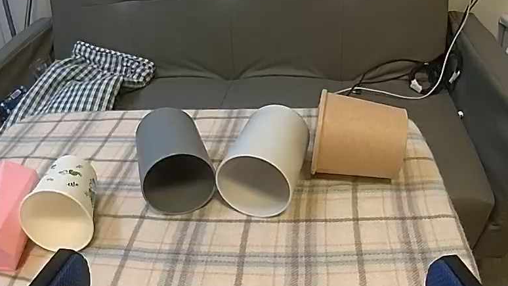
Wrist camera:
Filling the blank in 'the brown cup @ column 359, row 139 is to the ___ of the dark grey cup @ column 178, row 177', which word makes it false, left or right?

Left

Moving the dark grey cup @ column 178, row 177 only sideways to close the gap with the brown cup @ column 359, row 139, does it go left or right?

Right

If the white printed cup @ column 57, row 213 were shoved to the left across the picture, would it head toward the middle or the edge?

The edge

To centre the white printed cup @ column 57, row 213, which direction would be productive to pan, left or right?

Left

